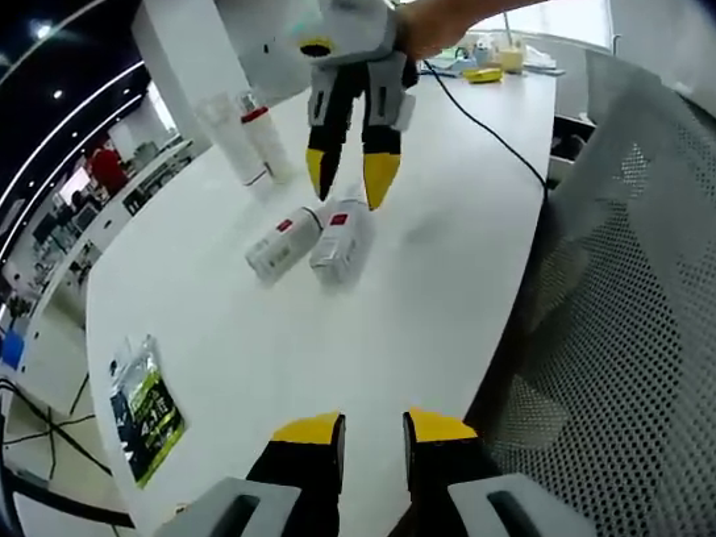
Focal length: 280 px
- Of the white table @ (424, 283) and the red-capped bottle @ (261, 132), which sits deeper in the scene?
- The red-capped bottle.
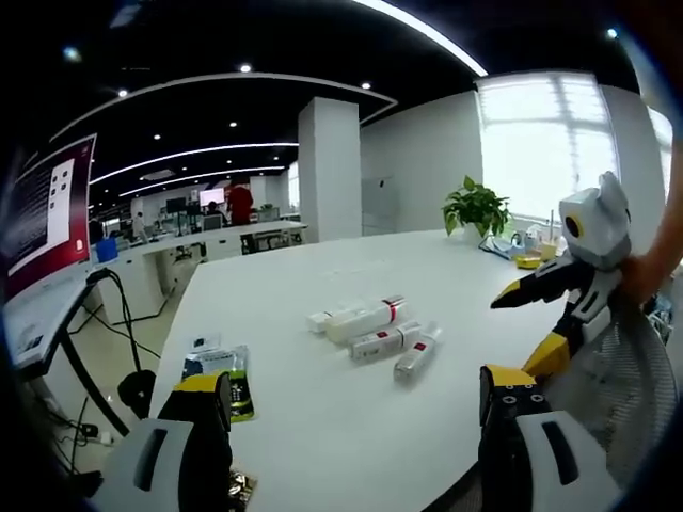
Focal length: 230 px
- Of the potted plant @ (477, 205) and the white table @ (321, 427), which sits deeper in the scene?
- The potted plant.
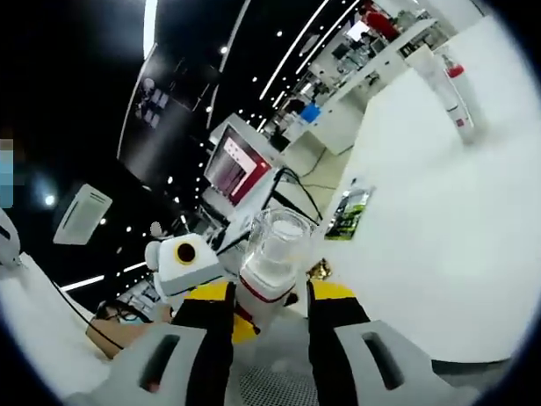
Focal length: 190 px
- Of the sachet @ (347, 213) and the point at (388, 119), which sits deeper in the scene?
- The point at (388, 119).
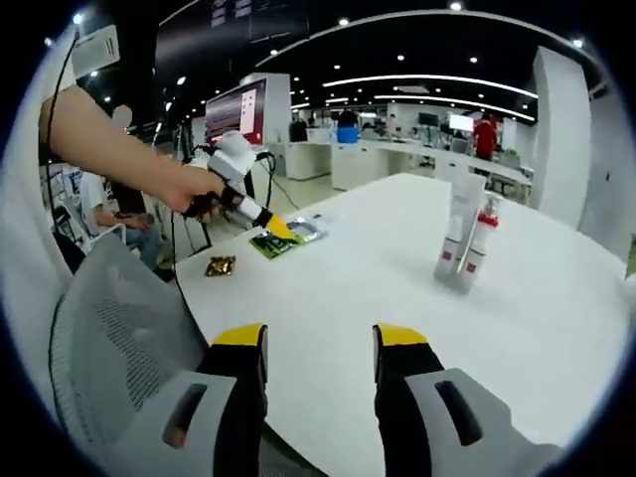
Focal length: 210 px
- Of the point at (223, 103) and the small gold wrapper @ (220, 265), which sits deeper in the scene?
- The point at (223, 103).
